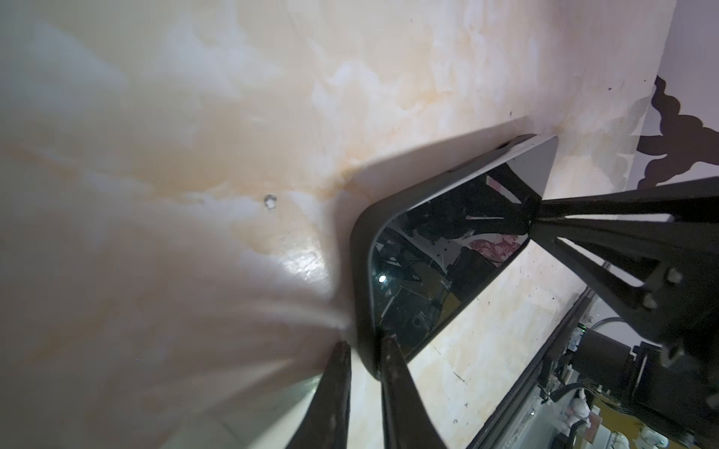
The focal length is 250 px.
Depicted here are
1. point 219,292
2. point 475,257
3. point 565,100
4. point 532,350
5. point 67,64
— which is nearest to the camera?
point 67,64

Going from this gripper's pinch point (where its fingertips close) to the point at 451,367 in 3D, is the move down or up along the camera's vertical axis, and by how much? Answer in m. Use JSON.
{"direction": "down", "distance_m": 0.042}

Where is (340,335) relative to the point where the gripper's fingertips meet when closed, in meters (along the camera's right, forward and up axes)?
(-0.008, 0.001, 0.008)

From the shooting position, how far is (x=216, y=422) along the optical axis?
71 mm

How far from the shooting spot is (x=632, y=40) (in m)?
0.28

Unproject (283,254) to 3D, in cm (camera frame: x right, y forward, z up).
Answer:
(-2.3, 7.3, -1.1)

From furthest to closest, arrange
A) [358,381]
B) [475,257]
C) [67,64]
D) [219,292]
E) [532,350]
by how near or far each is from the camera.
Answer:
[532,350] > [475,257] > [358,381] > [219,292] > [67,64]

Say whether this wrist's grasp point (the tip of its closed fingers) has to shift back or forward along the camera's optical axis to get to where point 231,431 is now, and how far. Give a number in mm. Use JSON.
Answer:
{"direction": "back", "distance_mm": 19}

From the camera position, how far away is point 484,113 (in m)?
0.12

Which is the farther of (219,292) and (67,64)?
(219,292)

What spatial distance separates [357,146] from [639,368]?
18.80 inches

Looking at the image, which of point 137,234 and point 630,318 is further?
point 630,318

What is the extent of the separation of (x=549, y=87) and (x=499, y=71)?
7.1 centimetres

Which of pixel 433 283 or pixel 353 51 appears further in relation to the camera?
pixel 433 283

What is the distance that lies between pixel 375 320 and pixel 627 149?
0.54 metres

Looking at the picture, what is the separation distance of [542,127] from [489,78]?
81 mm

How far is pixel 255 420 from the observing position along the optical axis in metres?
0.08

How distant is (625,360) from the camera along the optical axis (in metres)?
0.33

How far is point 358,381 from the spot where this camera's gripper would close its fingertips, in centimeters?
2.1

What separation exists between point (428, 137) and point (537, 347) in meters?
0.33

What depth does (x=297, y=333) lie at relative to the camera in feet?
0.27

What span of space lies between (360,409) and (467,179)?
0.11 meters

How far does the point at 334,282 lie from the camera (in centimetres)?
8.7

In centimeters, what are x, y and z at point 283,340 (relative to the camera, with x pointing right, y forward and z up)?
(-2.5, 7.9, -3.7)

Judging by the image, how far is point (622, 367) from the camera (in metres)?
0.33

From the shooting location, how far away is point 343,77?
0.240 feet

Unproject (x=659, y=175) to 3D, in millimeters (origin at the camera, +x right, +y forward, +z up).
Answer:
(580, 491, 70)
